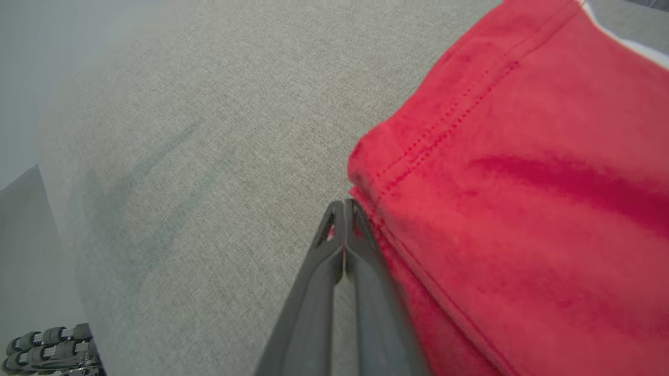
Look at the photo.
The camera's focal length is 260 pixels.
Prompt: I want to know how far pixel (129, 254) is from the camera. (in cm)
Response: 16.0 cm

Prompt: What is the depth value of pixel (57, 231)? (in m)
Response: 0.195 m

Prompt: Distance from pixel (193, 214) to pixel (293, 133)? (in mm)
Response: 79 mm

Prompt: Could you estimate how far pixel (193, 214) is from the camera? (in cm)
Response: 15.7 cm

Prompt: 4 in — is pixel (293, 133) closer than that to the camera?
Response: no

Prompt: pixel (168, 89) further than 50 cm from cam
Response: no

